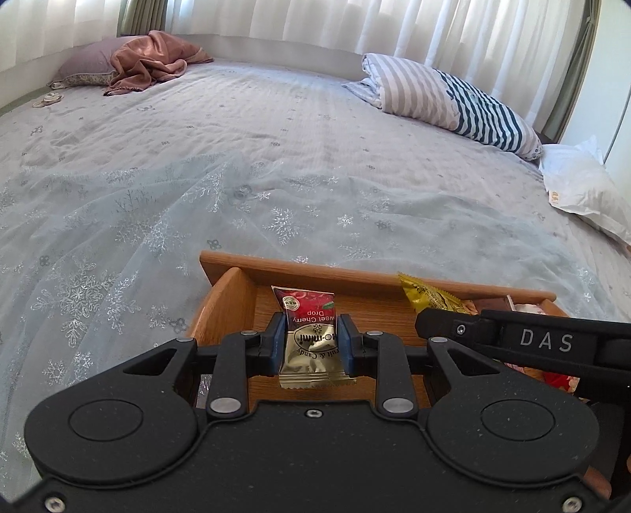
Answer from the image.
Say which is more distant from the camera: the striped pillow at pixel 445,98 or point 288,300.
striped pillow at pixel 445,98
What distance is the bed at pixel 275,157 from the camera at? [millimetres] Roughly is fine. Leave out the unit.
392
In this picture, how far from the camera is point 436,198? [millimetres] Roughly is fine. Leave out the unit.
388
I want to know how far point 379,146 is from the camera. [millimetres] Roughly is fine. Leave out the unit.
551
which is deeper point 130,300 or point 216,206
point 216,206
What's the depth of point 208,354 in this frame? [millimetres] Roughly is fine. Leave out the unit.
92
